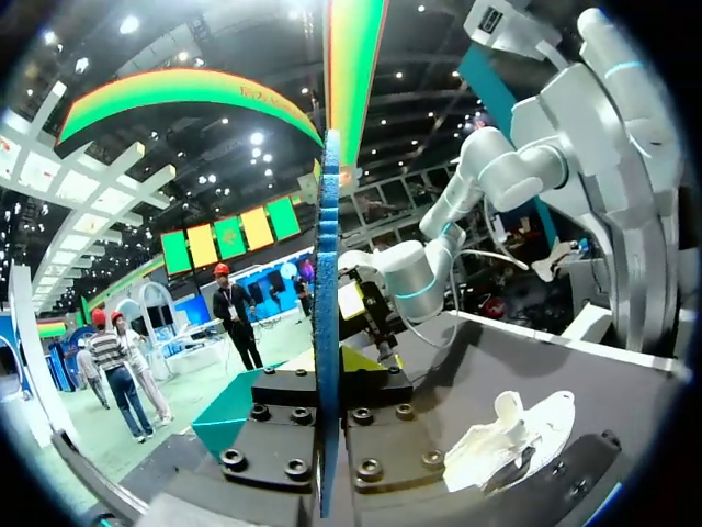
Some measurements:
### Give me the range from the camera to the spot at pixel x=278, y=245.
23.0 feet.

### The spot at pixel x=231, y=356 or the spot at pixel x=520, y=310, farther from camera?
The spot at pixel x=231, y=356.

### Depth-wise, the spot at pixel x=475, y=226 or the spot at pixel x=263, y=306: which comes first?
The spot at pixel x=475, y=226.

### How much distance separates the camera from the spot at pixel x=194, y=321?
18.6 feet.

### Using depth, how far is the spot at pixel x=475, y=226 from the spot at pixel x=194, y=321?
23.3 feet.

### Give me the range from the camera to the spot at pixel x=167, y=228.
19.1 feet.

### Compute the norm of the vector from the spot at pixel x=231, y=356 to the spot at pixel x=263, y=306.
7.3 feet.

